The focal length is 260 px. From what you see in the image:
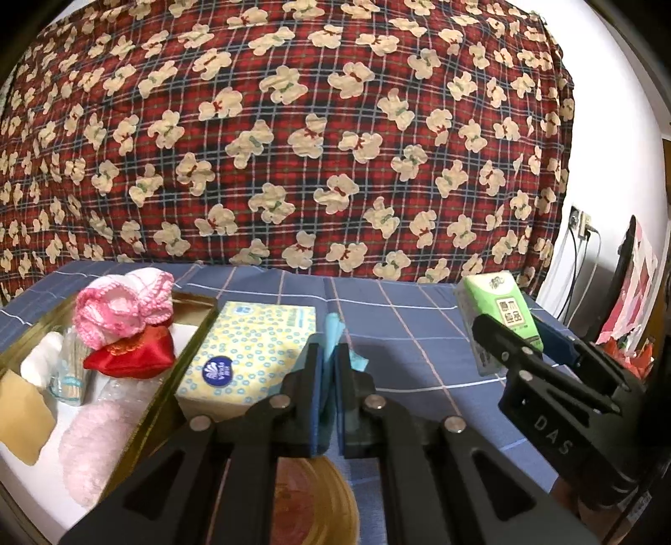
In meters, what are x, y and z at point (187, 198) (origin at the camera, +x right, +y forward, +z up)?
(-0.240, 0.372, 0.152)

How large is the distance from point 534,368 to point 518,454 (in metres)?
0.16

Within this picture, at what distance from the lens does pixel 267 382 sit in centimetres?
15.2

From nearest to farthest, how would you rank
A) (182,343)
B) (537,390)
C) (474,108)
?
1. (537,390)
2. (182,343)
3. (474,108)

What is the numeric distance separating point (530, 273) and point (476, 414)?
531 mm

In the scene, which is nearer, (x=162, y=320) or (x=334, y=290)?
(x=162, y=320)

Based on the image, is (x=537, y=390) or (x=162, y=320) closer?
(x=537, y=390)

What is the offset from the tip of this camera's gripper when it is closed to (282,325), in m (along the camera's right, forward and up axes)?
(-0.038, 0.081, 0.002)

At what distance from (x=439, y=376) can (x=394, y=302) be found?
17.5cm

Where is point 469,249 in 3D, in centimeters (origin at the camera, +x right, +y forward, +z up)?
(30.9, 49.8, 8.2)

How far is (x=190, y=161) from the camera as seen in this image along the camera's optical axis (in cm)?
34.3

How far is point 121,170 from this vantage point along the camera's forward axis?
318mm

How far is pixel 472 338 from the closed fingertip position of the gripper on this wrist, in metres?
0.10

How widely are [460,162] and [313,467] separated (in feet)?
1.76

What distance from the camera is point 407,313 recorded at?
38.4cm

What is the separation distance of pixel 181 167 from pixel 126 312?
32.3 cm

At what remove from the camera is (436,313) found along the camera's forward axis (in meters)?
0.39

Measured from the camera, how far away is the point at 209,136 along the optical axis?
0.33 metres

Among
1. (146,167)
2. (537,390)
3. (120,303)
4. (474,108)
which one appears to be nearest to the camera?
(537,390)

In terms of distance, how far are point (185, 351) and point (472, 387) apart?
0.28 meters

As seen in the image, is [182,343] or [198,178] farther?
[198,178]

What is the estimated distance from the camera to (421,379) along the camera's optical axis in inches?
9.72

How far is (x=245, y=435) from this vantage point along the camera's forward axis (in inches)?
2.33

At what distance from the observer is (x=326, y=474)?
0.10 metres

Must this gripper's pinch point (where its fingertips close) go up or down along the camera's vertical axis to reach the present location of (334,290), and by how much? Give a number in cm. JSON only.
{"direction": "up", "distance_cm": 2.9}

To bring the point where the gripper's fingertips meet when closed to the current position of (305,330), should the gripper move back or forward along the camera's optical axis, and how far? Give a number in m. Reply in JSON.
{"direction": "forward", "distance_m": 0.081}

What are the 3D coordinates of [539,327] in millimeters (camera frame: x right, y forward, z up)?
(149, 133, -28)
